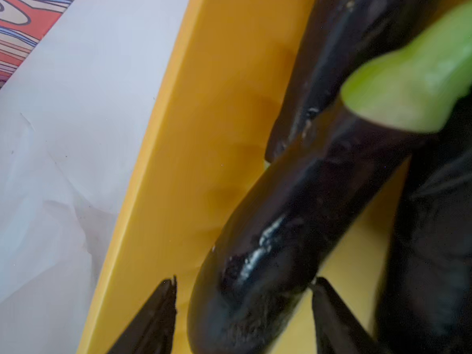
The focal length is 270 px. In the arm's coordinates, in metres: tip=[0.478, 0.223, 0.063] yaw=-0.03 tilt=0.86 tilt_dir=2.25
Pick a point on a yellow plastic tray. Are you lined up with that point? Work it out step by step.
Yellow plastic tray: pixel (174, 150)
Where the gripper would land if lowered straight down: (247, 293)
Offset right in the image ≈ -0.023 m
Offset up in the image ≈ 0.048 m
Image right, in the arm's axes = (cos(yaw), sin(yaw)) = (cos(-0.03), sin(-0.03)) = (1.000, -0.030)
Image up, in the arm's axes = (-sin(yaw), cos(yaw)) = (0.030, 1.000)
Move = offset right * image right + offset up * image up = -0.023 * (1.000, -0.030) + 0.048 * (0.030, 1.000) = (-0.022, 0.049) m
Target = tip + move = (0.478, 0.223) + (-0.022, 0.049) = (0.456, 0.272) m
Distance to move = sqrt((-0.022)^2 + 0.049^2) = 0.054 m
Lined up (within 0.02 m)? 0.054 >= 0.02, so no
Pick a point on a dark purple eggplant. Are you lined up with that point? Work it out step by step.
Dark purple eggplant: pixel (270, 253)
Where the gripper would land if lowered straight down: (247, 293)
Offset right in the image ≈ 0.017 m
Offset up in the image ≈ 0.018 m
Image right, in the arm's axes = (cos(yaw), sin(yaw)) = (cos(-0.03), sin(-0.03)) = (1.000, -0.030)
Image up, in the arm's axes = (-sin(yaw), cos(yaw)) = (0.030, 1.000)
Move = offset right * image right + offset up * image up = 0.017 * (1.000, -0.030) + 0.018 * (0.030, 1.000) = (0.018, 0.017) m
Target = tip + move = (0.478, 0.223) + (0.018, 0.017) = (0.496, 0.240) m
Distance to move = sqrt(0.018^2 + 0.017^2) = 0.025 m
Lined up (within 0.02 m)? 0.025 >= 0.02, so no
